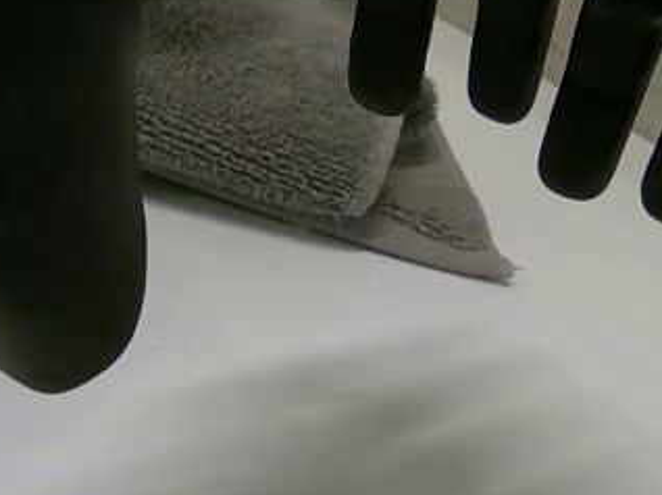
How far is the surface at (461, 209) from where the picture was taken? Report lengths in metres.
About 0.409 metres.
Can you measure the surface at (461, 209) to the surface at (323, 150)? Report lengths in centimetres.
About 7.5 centimetres.
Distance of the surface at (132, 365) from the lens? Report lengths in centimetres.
About 29.8 centimetres.
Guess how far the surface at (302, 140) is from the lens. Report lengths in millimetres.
About 392 millimetres.
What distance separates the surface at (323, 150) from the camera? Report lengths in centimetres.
About 39.1 centimetres.
